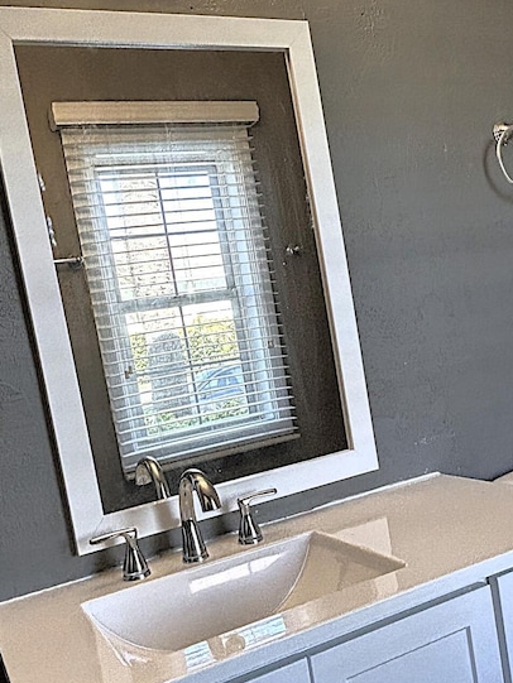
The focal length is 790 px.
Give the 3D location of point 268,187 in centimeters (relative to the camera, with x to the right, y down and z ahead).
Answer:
(2, -30, 156)

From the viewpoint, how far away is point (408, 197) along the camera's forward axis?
1686 millimetres

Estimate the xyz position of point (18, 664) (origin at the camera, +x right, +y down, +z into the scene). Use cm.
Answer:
(-32, 44, 106)

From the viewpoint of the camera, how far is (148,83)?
1462 mm

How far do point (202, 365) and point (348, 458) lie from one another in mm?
363

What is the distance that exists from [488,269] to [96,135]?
89 centimetres

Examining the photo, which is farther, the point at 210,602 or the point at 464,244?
the point at 464,244

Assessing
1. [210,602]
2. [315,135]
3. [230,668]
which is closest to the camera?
[230,668]

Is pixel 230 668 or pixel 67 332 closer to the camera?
pixel 230 668

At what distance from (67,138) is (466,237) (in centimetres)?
87

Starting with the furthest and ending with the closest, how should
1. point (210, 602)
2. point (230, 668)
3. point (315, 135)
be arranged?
point (315, 135) → point (210, 602) → point (230, 668)

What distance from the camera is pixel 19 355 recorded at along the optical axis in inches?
52.6

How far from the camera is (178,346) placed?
4.80ft

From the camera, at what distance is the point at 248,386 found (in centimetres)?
152

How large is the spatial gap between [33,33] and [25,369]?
559mm

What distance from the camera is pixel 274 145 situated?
1.56 meters

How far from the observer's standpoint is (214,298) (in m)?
1.50

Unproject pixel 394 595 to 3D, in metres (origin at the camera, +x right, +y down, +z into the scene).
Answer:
(0.19, 0.35, 1.08)

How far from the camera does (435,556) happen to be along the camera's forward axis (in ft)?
3.94

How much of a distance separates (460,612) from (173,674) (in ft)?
1.45

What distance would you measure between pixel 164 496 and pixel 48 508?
202 millimetres

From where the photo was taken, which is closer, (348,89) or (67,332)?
(67,332)

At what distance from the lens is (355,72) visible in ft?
5.39
